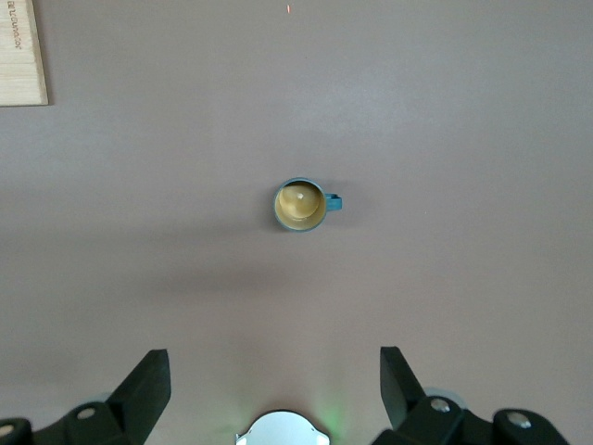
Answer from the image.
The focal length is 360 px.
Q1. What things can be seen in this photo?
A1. A blue mug, part of a pale wooden board, a tiny orange-red speck, and black gripper fingers with a white rounded part between them.

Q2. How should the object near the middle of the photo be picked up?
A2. Grip it gently by the handle or across its sides, and keep it upright.

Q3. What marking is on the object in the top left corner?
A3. Small reddish-brown lettering

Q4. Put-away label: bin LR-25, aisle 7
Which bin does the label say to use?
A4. Bin LR-25

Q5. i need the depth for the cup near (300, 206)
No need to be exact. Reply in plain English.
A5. Along the camera's viewing axis, the cup near (300, 206) is 0.63 m out.

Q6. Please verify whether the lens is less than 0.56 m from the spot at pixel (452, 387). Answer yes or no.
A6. No

